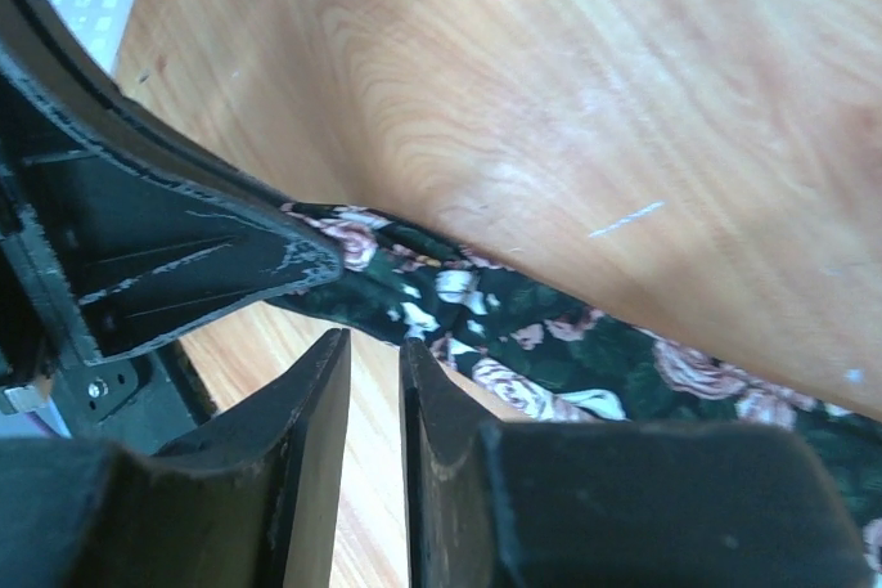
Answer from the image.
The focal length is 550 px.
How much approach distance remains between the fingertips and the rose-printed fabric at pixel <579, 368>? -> 5 mm.
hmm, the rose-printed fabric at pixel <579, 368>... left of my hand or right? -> Right.
